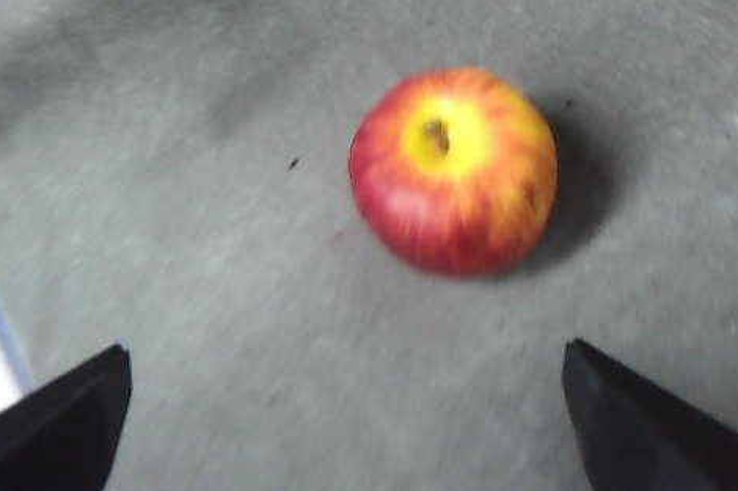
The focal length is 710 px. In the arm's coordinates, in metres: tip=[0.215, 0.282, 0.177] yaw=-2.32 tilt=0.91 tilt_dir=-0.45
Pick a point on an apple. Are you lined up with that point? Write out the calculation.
Apple: pixel (451, 157)
Going straight down, the gripper lands at: (494, 468)
Error right in the image ≈ 0.004 m
Error up in the image ≈ 0.088 m
Image right, in the arm's axes = (cos(yaw), sin(yaw)) = (cos(-2.32), sin(-2.32)) = (-0.681, -0.732)
Image up, in the arm's axes = (-sin(yaw), cos(yaw)) = (0.732, -0.681)
Move = error right × image right + error up × image up = 0.004 × (-0.681, -0.732) + 0.088 × (0.732, -0.681) = (0.062, -0.063) m
Target = tip + move = (0.215, 0.282) + (0.062, -0.063) = (0.277, 0.219) m
Distance to move = √(0.062² + (-0.063)²) = 0.088 m
Lined up (within 0.02 m)? 0.088 ≥ 0.02, so no
